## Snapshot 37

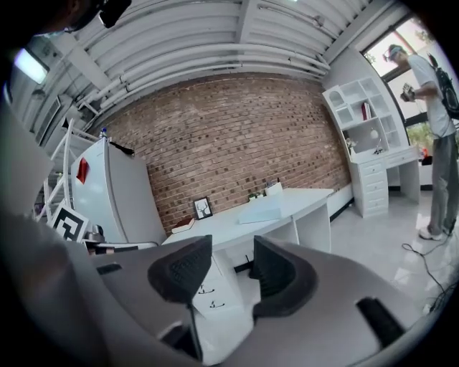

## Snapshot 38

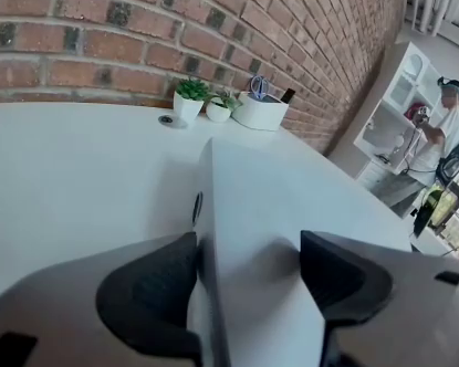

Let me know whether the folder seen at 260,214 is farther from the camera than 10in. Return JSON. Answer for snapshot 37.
{"answer": true}

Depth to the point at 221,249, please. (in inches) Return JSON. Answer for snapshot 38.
{"answer_in": 3.7}

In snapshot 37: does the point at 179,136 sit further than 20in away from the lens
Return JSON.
{"answer": true}

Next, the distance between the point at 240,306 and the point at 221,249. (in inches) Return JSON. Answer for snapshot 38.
{"answer_in": 1.3}

